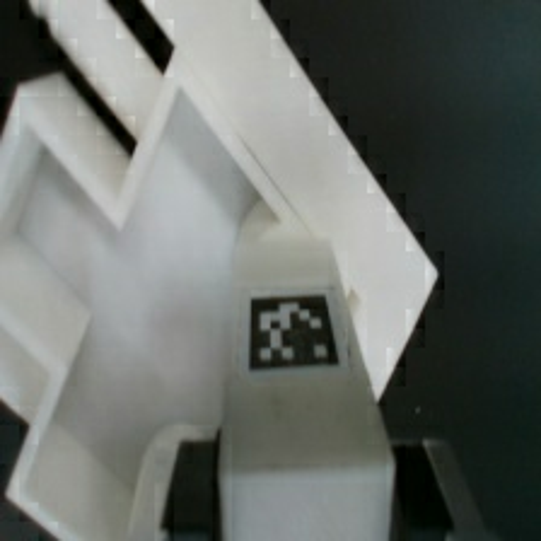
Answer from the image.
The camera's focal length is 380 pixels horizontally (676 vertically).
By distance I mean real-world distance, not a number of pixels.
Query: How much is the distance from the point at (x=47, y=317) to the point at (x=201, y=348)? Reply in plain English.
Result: Just about 2.2 inches.
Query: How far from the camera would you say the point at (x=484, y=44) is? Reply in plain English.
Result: 5.9 inches from the camera.
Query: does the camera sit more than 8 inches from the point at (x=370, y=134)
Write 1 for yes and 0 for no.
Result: 0
